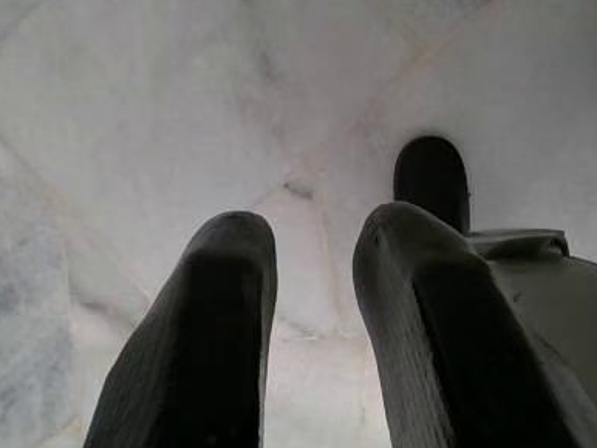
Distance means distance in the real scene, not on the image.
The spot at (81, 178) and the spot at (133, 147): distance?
About 71 mm
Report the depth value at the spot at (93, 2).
About 663 mm
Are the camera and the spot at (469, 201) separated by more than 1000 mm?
No
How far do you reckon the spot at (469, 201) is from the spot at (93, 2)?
About 450 mm
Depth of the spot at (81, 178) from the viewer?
About 691 mm
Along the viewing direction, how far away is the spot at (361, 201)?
About 667 mm
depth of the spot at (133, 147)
About 679 mm
